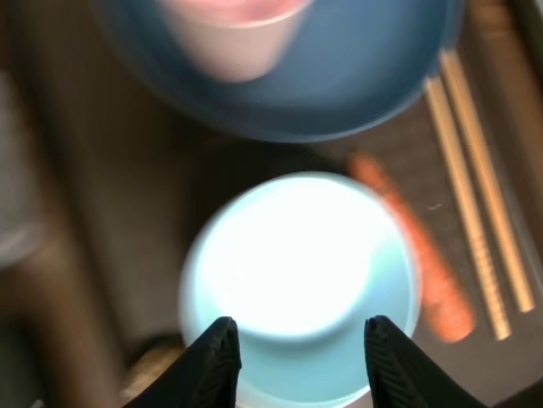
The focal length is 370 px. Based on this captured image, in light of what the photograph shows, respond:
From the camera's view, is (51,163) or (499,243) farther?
(499,243)

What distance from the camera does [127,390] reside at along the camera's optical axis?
217 millimetres

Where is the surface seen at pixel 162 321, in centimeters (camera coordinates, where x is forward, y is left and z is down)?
(22.2, 6.4, 6.9)

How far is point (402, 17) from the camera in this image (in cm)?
23.0

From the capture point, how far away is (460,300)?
21.5cm

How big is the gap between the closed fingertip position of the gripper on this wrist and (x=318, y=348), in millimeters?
124

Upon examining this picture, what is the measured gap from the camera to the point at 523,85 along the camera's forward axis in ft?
0.867

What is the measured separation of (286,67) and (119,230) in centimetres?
14.7

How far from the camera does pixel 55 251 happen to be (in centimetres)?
22.0

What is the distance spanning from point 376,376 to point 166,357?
6.75 inches

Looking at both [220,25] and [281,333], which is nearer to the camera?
[220,25]

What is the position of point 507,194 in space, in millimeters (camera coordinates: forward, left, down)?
(252, -172, -7)

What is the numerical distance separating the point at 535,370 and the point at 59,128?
1.157ft

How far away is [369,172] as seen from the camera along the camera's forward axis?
0.762 feet

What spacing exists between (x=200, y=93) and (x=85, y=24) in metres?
0.087

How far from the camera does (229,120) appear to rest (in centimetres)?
19.8

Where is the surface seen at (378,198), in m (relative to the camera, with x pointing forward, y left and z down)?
(0.228, -0.068, -0.003)

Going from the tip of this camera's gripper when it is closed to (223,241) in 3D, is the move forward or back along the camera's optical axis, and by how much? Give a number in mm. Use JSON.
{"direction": "forward", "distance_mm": 116}

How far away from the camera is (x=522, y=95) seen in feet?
0.865

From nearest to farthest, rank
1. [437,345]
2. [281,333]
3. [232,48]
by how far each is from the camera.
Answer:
1. [232,48]
2. [281,333]
3. [437,345]

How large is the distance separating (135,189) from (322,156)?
11.9cm

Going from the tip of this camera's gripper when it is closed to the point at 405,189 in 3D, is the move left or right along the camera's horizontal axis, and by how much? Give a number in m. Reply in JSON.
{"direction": "right", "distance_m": 0.085}

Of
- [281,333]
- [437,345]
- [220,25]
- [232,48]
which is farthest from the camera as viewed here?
[437,345]

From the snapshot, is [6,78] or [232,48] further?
[6,78]

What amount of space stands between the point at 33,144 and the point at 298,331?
189 mm

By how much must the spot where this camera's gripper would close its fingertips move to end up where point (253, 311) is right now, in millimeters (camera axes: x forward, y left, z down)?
(119, 17, 28)

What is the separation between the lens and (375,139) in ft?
0.812
